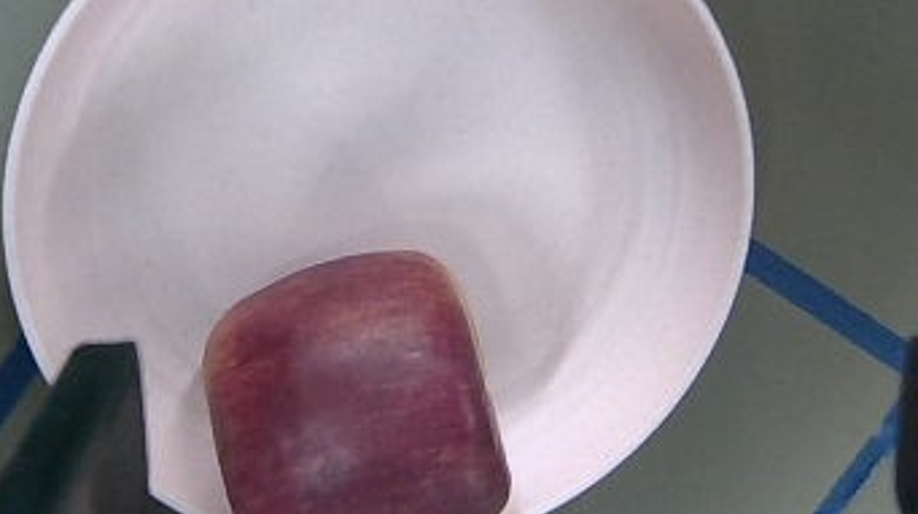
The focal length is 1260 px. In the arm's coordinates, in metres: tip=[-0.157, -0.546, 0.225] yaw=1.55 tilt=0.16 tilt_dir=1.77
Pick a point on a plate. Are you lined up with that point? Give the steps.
Plate: at (378, 41)
Spot straight below the gripper: (373, 102)
Error right in the picture ≈ 0.002 m
Error up in the picture ≈ 0.017 m
Picture right, in the arm's axes = (cos(yaw), sin(yaw)) = (cos(1.55), sin(1.55)) = (0.021, 1.000)
Picture up, in the arm's axes = (-sin(yaw), cos(yaw)) = (-1.000, 0.021)
Move = error right * picture right + error up * picture up = 0.002 * (0.021, 1.000) + 0.017 * (-1.000, 0.021) = (-0.017, 0.002) m
Target = tip + move = (-0.157, -0.546) + (-0.017, 0.002) = (-0.174, -0.544) m
Distance to move = sqrt((-0.017)^2 + 0.002^2) = 0.017 m
Lined up (within 0.02 m)? 0.017 < 0.02, so yes
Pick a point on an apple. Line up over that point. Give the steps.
Apple: at (345, 394)
Spot straight below the gripper: (373, 102)
Error right in the picture ≈ -0.014 m
Error up in the picture ≈ -0.055 m
Picture right, in the arm's axes = (cos(yaw), sin(yaw)) = (cos(1.55), sin(1.55)) = (0.021, 1.000)
Picture up, in the arm's axes = (-sin(yaw), cos(yaw)) = (-1.000, 0.021)
Move = error right * picture right + error up * picture up = -0.014 * (0.021, 1.000) + (-0.055) * (-1.000, 0.021) = (0.055, -0.015) m
Target = tip + move = (-0.157, -0.546) + (0.055, -0.015) = (-0.102, -0.561) m
Distance to move = sqrt(0.055^2 + (-0.015)^2) = 0.057 m
Lined up before moving (within 0.02 m)? 0.057 >= 0.02, so no
